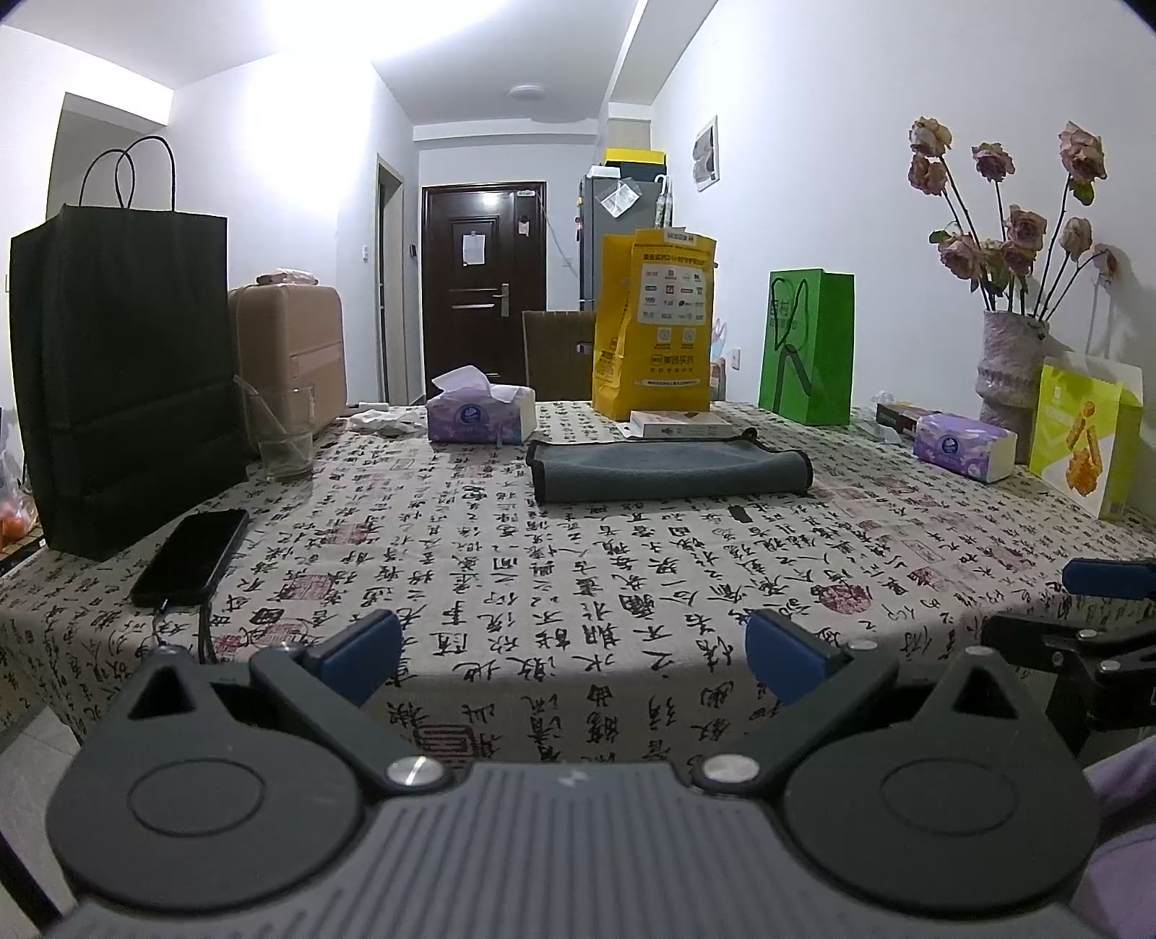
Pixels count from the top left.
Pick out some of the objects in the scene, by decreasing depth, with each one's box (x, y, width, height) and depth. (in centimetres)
1. brown wooden door: [423, 183, 122, 211]; 463.2 cm
2. green paper bag: [759, 269, 95, 156]; 83.9 cm
3. yellow shopping bag: [593, 229, 123, 191]; 79.1 cm
4. white flat box: [624, 411, 114, 29]; 72.9 cm
5. purple tissue pack: [427, 365, 109, 78]; 69.6 cm
6. flower vase: [975, 310, 73, 154]; 61.7 cm
7. beige suitcase: [229, 284, 118, 146]; 59.5 cm
8. clear glass cup: [244, 386, 72, 94]; 57.5 cm
9. purple tissue pack: [914, 413, 103, 70]; 56.6 cm
10. gray folded cloth: [526, 428, 287, 75]; 55.6 cm
11. black smartphone: [130, 509, 119, 99]; 33.2 cm

